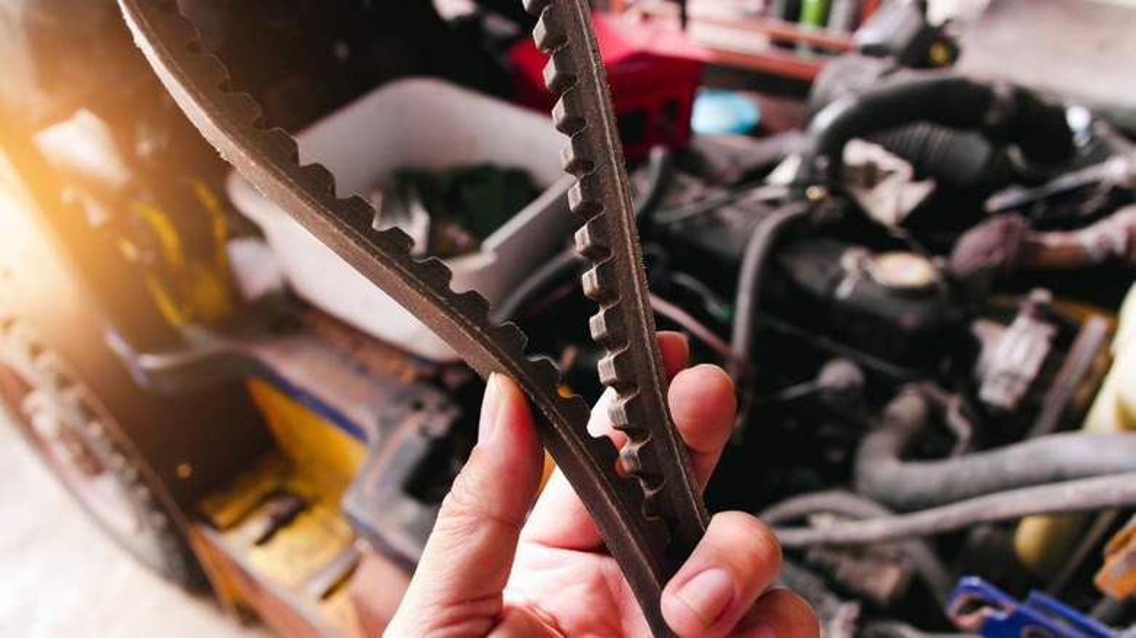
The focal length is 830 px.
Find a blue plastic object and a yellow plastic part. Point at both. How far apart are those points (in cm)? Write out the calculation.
Blue plastic object: pixel (723, 112), depth ≈ 121.8 cm
Yellow plastic part: pixel (190, 273), depth ≈ 76.1 cm
Gap in the image plane ≈ 63.4 cm
Depth gap = 121.8 − 76.1 = 45.7 cm
Distance = √(gap in the image plane² + depth gap²) = √(63.4² + 45.7²) = 78.2 cm
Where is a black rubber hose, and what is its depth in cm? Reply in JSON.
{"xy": [944, 111], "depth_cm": 76.1}
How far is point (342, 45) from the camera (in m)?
0.840
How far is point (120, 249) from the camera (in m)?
0.706
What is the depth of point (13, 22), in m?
0.550
